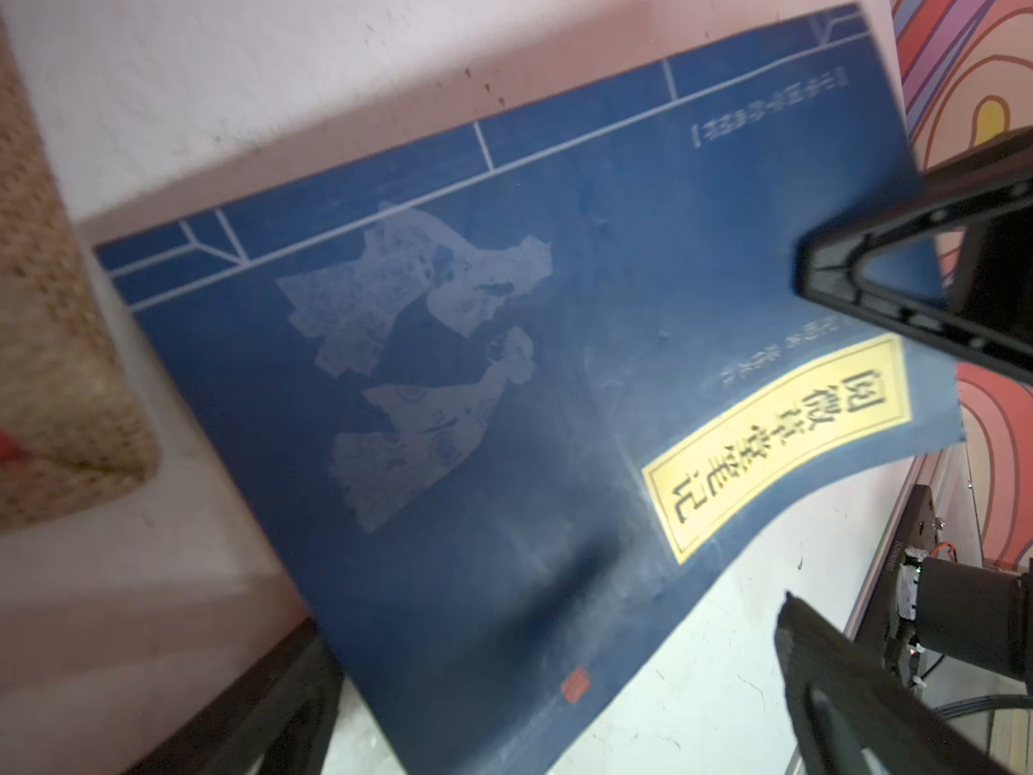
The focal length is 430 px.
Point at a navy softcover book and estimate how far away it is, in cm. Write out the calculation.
Location: (511, 375)
Opposite edges: (478, 122), (652, 652)
Size in pixels = √((652 - 478)² + (652 - 122)²) = 558 px
True size ≈ 13.2 cm
Depth = focal length × true size / size in pixels = 430 × 13.2 / 558 = 10.2 cm
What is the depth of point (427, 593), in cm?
9.6
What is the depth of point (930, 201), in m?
0.118
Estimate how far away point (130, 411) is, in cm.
7.5
